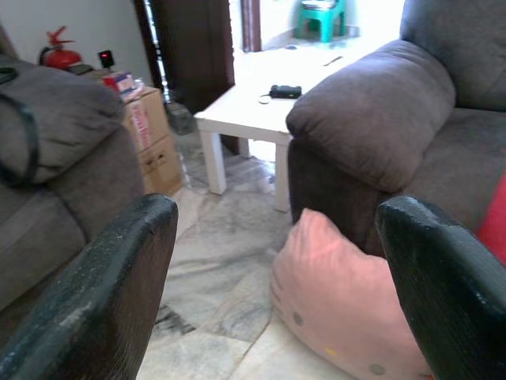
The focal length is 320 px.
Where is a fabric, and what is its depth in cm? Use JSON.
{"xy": [373, 118], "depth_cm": 57.9}
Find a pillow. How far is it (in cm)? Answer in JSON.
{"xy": [334, 296], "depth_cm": 62.3}
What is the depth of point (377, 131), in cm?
56.7
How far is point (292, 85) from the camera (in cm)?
115.2
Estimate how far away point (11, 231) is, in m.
0.608
